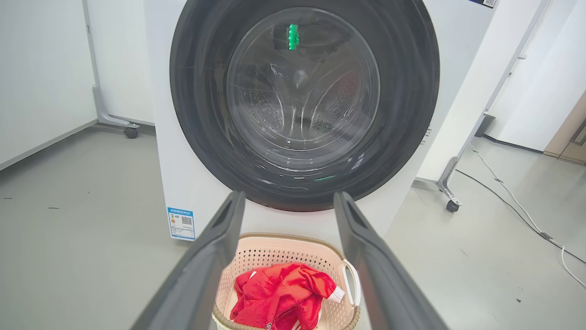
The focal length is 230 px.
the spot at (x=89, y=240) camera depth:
52 centimetres
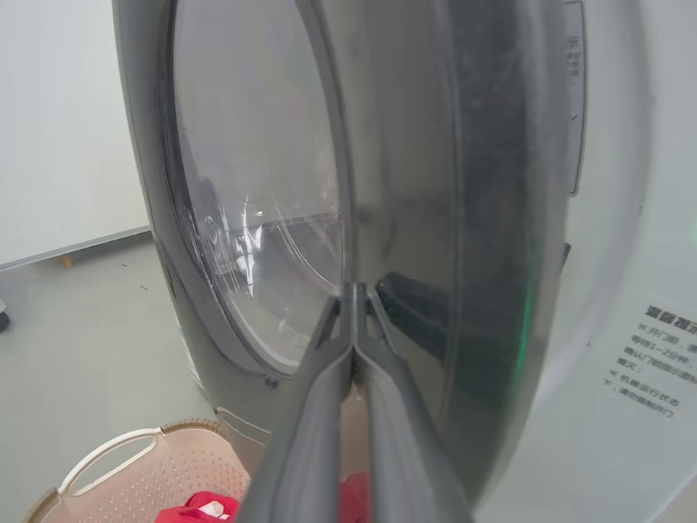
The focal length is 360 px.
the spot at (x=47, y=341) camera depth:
69 centimetres
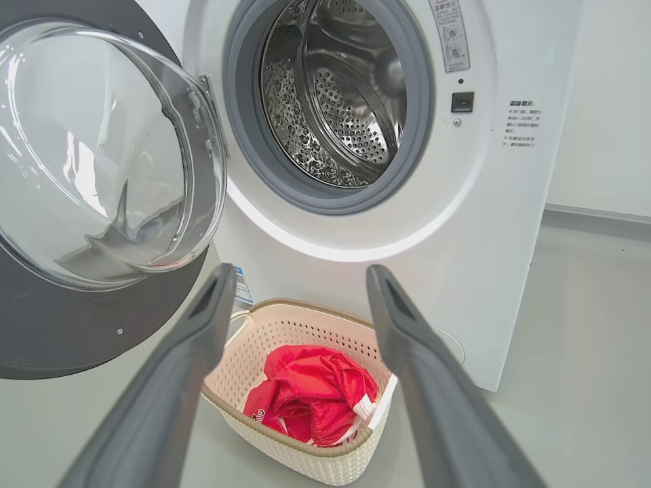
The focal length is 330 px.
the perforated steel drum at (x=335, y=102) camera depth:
55 centimetres
